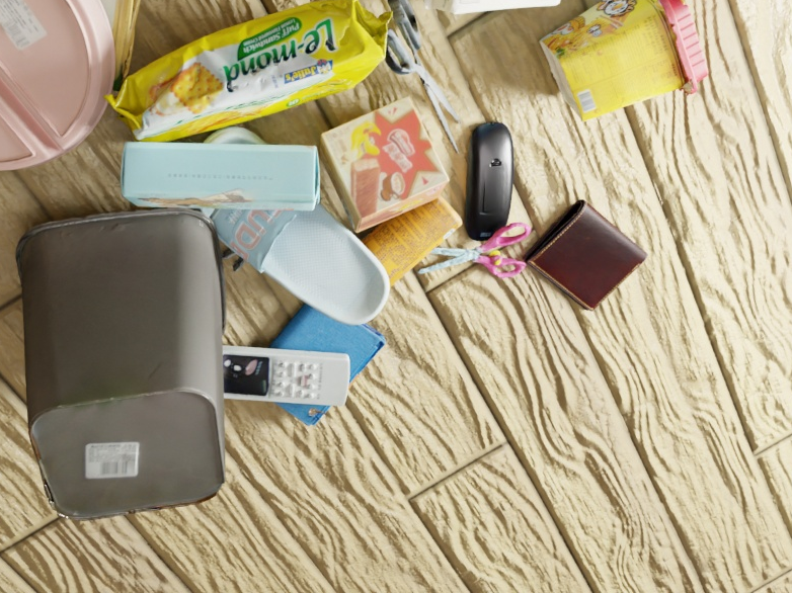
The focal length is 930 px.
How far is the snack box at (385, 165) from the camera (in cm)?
90.7
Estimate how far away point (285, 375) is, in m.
0.990
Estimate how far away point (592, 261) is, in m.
1.052
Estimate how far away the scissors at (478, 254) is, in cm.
101.7
